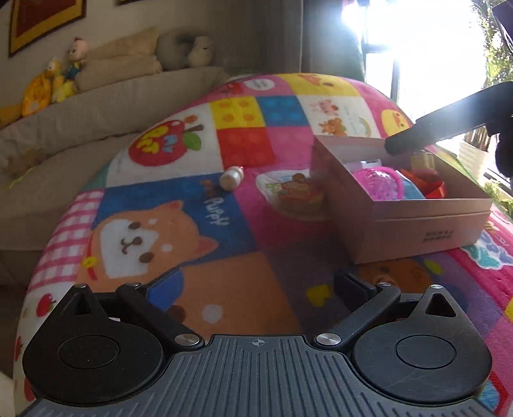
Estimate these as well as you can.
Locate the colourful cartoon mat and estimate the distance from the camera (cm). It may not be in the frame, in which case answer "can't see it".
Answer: (244, 135), 42.9 centimetres
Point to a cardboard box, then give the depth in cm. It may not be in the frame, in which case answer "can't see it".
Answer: (420, 221), 18.6 centimetres
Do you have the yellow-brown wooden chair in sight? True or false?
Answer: false
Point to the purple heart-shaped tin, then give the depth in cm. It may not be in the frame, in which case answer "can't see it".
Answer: can't see it
